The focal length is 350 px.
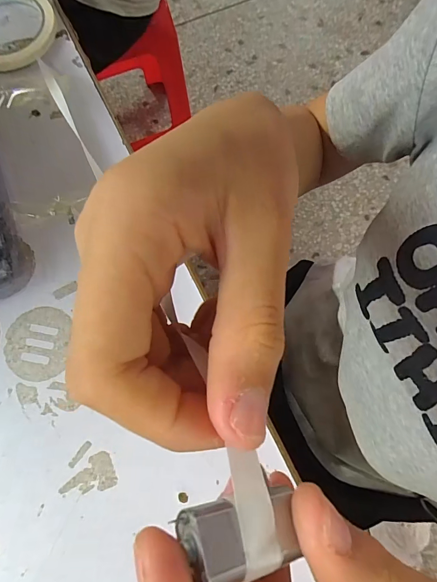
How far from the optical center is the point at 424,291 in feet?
0.66

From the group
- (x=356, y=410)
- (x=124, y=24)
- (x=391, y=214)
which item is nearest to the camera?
(x=391, y=214)

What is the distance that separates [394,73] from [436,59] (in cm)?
2.5

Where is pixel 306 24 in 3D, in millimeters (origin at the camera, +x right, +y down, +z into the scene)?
(320, -979, 1316)

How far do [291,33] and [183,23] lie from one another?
0.40 meters

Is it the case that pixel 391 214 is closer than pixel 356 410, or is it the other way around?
pixel 391 214

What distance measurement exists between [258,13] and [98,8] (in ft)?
3.15

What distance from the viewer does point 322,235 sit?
110.1 cm

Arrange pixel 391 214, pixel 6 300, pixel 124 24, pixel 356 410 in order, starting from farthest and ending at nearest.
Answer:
pixel 124 24 → pixel 356 410 → pixel 6 300 → pixel 391 214

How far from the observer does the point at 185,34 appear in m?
1.29

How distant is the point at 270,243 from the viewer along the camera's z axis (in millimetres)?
91

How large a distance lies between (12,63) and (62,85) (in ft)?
0.18

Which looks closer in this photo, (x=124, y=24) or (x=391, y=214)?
(x=391, y=214)

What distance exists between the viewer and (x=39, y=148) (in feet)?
1.01

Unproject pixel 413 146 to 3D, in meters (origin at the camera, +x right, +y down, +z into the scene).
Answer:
(0.130, -0.097, 0.243)

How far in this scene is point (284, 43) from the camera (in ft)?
4.26

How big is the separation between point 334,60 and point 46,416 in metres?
1.48

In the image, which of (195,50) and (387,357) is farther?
(195,50)

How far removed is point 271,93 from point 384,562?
1.38 metres

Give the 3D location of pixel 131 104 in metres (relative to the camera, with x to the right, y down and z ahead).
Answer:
(-0.303, -0.646, 1.206)

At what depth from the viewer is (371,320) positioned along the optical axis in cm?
24.1

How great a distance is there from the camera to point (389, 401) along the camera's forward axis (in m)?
0.25

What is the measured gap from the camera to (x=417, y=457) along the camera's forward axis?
24.0 cm
